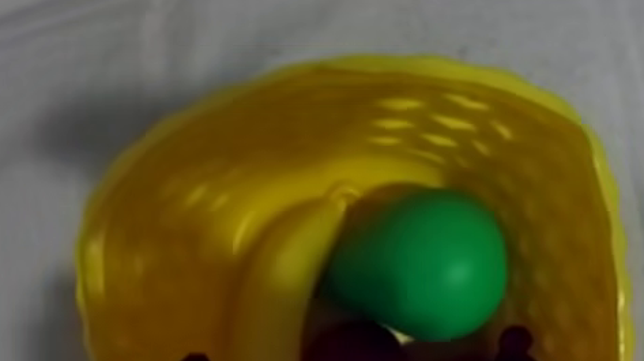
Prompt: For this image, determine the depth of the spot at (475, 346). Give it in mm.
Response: 243 mm

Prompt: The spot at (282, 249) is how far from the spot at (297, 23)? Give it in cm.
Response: 13.3 cm

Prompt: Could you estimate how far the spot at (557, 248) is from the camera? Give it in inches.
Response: 7.9 in

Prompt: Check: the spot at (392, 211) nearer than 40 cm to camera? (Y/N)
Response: Y

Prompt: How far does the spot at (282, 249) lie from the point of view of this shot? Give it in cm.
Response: 25.6 cm

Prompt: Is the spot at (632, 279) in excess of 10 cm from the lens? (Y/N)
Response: Y

